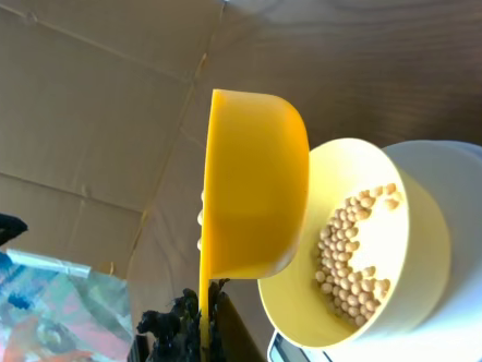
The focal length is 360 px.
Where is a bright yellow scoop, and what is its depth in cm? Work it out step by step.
Pixel: (256, 161)
Opposite edges: (204, 217), (302, 222)
Size in the image = √((302 − 204)² + (222 − 217)²) = 98 px
Physical size ≈ 2.7 cm
Depth = focal length × physical size ÷ size in the image = 360 × 2.7 ÷ 98 = 9.9 cm
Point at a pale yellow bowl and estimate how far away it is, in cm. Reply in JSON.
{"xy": [405, 239], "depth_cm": 14.7}
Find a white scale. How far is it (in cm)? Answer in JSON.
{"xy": [472, 350], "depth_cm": 15.6}
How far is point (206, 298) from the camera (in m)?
0.085
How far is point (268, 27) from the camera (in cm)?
58.4
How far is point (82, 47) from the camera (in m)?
0.858
